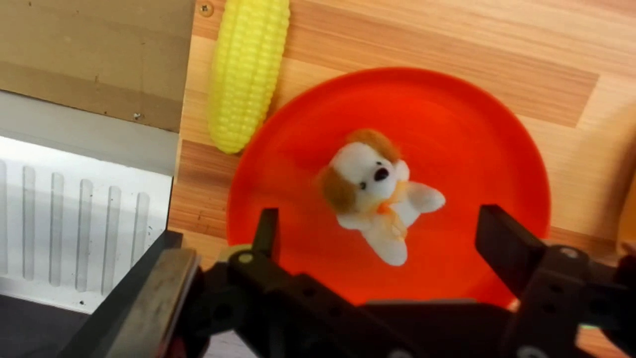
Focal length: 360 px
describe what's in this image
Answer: A wrist or gripper camera looks down past black gripper fingers at a small white and brown plush dog on a round red plate, with a yellow toy corn cob beside it on a wood-look surface.
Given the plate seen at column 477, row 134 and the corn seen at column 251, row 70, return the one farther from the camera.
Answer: plate
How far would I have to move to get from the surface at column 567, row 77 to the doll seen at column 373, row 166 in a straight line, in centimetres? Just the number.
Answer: 12.4
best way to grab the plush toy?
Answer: gentle squeeze around its body
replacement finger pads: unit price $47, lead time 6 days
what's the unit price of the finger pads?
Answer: $47
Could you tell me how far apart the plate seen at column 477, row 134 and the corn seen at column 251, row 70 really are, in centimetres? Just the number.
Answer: 13.1
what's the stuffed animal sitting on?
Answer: a red plate
